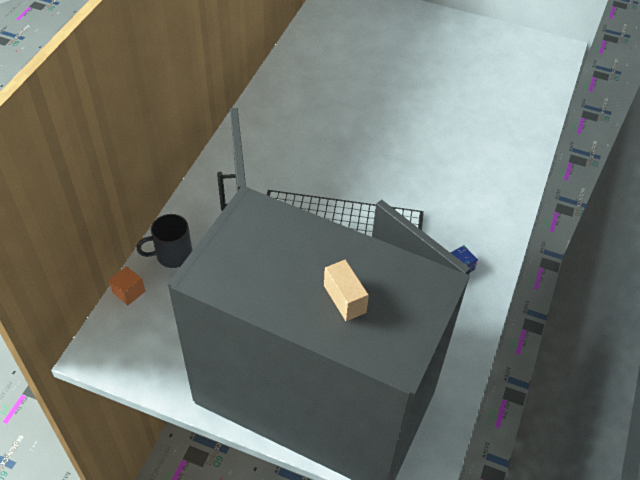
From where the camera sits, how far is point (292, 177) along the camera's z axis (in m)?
1.862

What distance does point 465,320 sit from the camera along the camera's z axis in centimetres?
163.1

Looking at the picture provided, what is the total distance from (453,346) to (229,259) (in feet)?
1.882

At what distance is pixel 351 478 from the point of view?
1412mm

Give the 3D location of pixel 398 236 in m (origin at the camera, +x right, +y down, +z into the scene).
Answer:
(0.130, -0.006, 1.315)

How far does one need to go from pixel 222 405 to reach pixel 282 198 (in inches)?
21.22

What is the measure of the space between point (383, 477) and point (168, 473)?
47.37 inches

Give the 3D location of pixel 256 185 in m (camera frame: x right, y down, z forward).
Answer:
(-0.147, -0.126, 1.843)

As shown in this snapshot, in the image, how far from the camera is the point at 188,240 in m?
1.662

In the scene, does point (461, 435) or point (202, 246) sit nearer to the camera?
point (202, 246)

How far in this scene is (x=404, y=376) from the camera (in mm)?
1115

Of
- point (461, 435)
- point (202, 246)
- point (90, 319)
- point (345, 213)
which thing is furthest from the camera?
point (345, 213)

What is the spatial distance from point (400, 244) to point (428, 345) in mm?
230

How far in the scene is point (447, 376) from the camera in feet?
5.085

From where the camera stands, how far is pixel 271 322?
45.80 inches

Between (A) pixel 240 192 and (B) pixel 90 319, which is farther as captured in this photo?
(B) pixel 90 319

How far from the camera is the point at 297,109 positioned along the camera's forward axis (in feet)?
6.579
